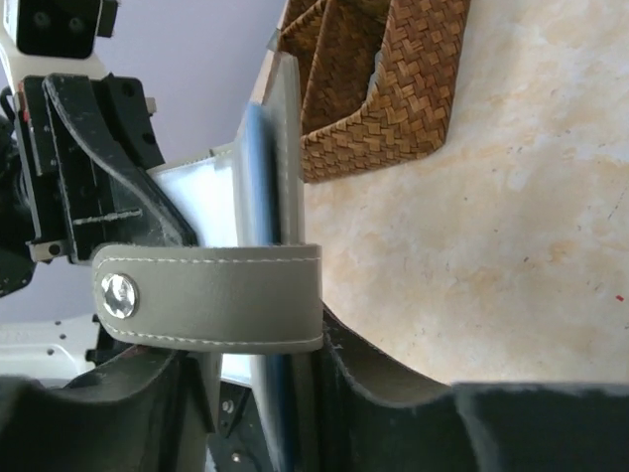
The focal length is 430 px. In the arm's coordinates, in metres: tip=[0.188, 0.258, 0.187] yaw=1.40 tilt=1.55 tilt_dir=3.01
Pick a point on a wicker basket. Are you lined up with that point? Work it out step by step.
Wicker basket: at (375, 128)
Where the gripper would land if lowered vertically: (541, 383)
Gap right in the picture ≈ -0.015 m
Gap up in the picture ≈ 0.181 m
Picture right, in the arm's axes = (cos(yaw), sin(yaw)) = (cos(1.40), sin(1.40)) = (0.170, 0.985)
Picture up, in the arm's axes = (-sin(yaw), cos(yaw)) = (-0.985, 0.170)
Move = gap right × picture right + gap up × picture up = -0.015 × (0.170, 0.985) + 0.181 × (-0.985, 0.170) = (-0.181, 0.016) m
Target = tip + move = (0.188, 0.258) + (-0.181, 0.016) = (0.007, 0.274) m
Distance to move = √((-0.181)² + 0.016²) = 0.182 m
Lined up (within 0.02 m)? 0.182 ≥ 0.02, so no
